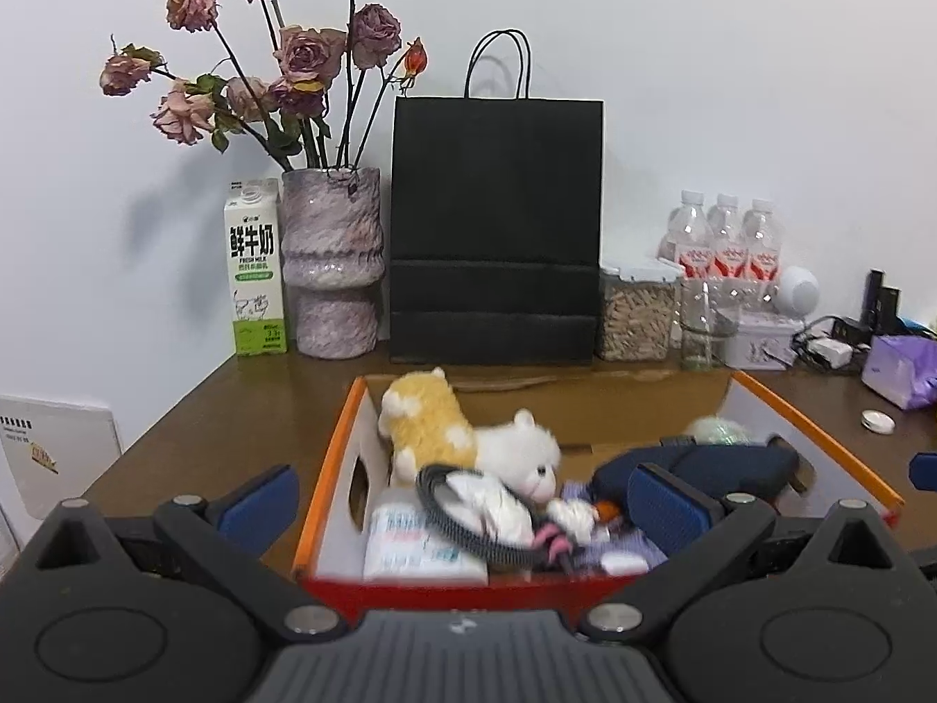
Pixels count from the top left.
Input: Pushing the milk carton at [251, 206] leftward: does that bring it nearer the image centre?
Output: No
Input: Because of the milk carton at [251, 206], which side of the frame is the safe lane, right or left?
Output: Right
